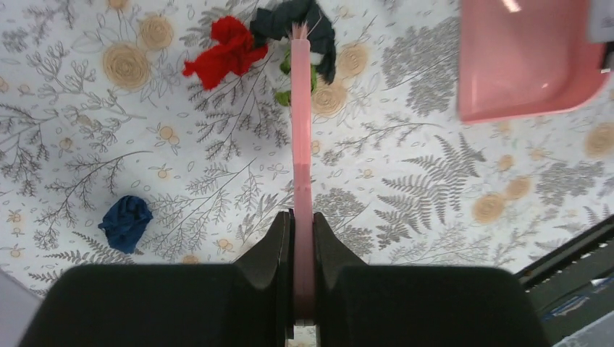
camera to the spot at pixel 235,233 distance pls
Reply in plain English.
It's about 34.1 cm away.
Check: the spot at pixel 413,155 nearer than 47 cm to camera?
yes
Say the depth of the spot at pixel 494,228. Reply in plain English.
Roughly 37.9 cm from the viewpoint.
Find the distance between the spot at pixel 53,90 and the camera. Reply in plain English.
Somewhere near 27.5 cm.
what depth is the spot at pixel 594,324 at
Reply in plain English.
Approximately 45.2 cm.
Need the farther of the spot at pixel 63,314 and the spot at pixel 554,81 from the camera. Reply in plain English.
The more distant is the spot at pixel 554,81.
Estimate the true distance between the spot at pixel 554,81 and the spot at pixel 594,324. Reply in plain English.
About 38.0 cm.
